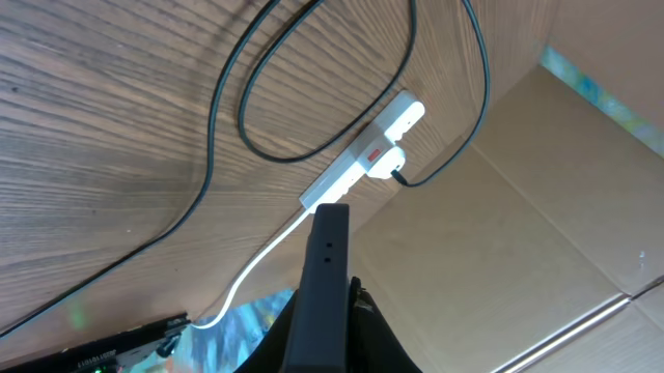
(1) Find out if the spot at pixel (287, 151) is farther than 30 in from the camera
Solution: no
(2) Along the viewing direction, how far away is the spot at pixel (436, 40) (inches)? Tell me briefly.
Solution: Close to 14.5 in.
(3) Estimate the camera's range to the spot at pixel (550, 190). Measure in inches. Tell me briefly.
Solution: Around 26.2 in.
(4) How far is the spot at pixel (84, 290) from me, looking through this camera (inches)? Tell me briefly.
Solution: About 12.8 in from the camera.
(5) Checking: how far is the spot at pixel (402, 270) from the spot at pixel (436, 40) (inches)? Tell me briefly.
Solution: I'd say 21.6 in.
